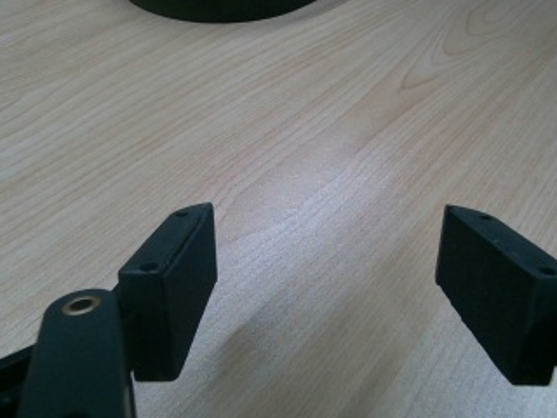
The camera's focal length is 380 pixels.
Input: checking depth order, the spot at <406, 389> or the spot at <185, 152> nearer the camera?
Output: spot at <406, 389>
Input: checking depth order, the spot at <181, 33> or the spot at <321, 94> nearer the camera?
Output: spot at <321, 94>
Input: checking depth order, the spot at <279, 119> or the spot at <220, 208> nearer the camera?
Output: spot at <220, 208>
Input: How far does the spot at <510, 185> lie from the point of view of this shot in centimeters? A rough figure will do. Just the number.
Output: 15
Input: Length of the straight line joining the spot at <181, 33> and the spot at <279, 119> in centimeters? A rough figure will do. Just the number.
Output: 9
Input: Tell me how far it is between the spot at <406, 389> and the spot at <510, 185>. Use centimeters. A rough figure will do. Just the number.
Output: 10
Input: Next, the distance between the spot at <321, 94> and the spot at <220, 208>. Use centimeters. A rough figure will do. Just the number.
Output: 8
